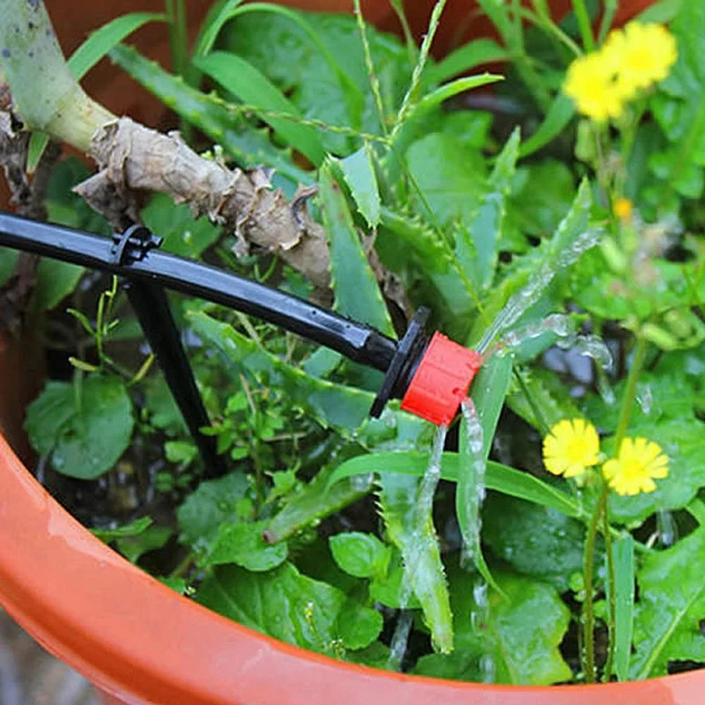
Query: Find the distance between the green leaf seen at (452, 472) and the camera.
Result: ~35.2 cm
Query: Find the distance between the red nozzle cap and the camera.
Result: ~33.8 cm
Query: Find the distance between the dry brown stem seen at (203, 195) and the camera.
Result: ~36.7 cm
